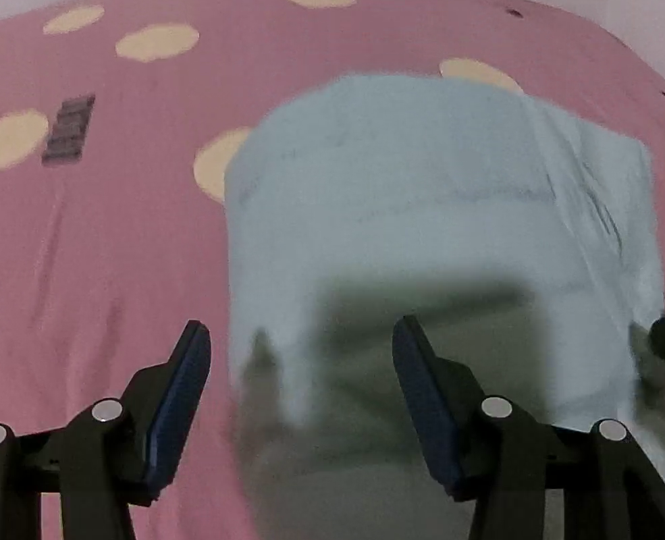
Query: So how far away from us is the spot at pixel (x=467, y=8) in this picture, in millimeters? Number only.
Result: 602
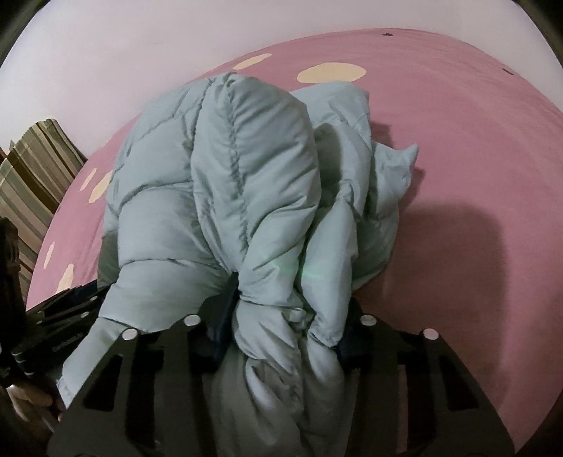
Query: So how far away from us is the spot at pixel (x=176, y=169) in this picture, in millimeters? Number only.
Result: 107
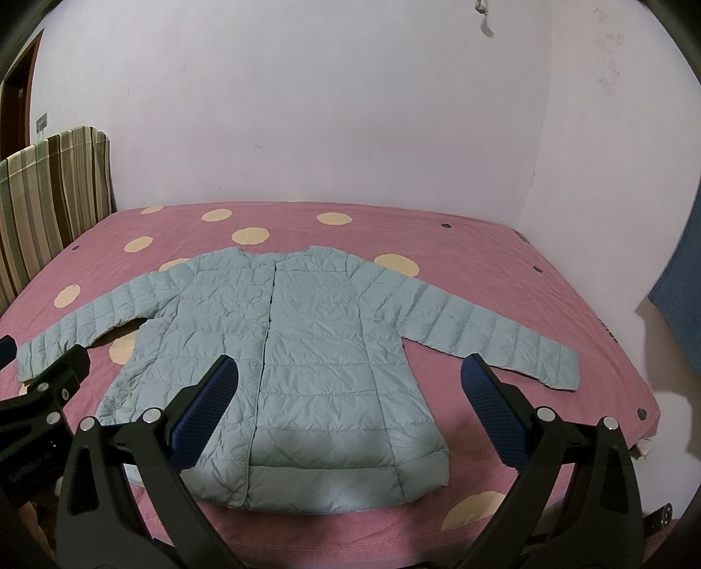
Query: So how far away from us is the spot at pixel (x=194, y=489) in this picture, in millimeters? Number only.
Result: 197
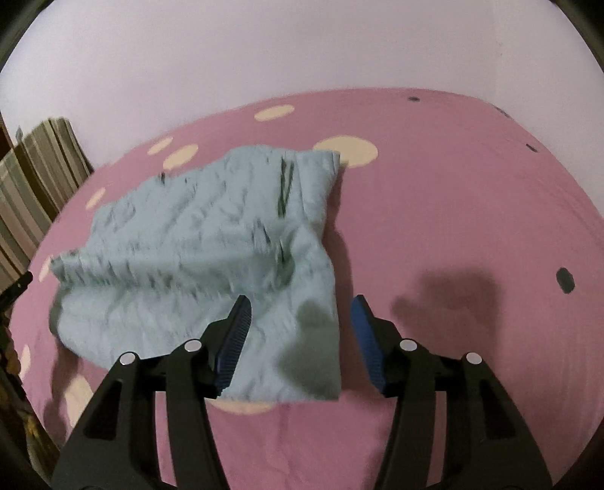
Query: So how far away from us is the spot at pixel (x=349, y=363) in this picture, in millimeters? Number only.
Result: 181
